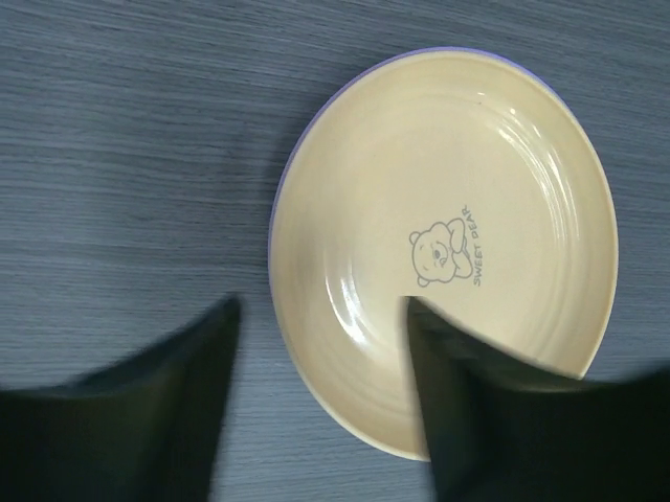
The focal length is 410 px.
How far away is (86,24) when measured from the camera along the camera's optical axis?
0.189 meters

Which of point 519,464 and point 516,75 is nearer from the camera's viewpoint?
point 519,464

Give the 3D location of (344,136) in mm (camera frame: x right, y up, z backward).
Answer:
(4, 54, -191)

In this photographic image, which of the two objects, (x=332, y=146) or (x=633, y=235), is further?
(x=633, y=235)

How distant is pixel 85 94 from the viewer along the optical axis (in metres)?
0.192

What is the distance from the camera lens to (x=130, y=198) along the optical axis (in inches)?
7.91

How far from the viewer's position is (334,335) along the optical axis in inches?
7.92

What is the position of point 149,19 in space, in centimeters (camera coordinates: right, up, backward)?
(-9.0, 11.3, -19.5)

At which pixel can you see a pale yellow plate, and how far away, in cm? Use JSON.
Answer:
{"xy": [450, 241], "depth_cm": 22.3}

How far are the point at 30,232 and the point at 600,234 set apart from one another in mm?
296

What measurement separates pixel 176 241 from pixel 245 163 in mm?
53

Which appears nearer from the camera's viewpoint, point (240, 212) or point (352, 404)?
point (352, 404)

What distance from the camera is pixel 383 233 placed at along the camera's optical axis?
0.211 metres

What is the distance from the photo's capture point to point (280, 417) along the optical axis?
9.05 inches

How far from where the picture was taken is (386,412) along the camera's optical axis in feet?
0.672

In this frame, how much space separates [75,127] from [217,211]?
0.075 m

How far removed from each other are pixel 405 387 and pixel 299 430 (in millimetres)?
67

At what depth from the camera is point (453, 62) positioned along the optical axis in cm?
19.5
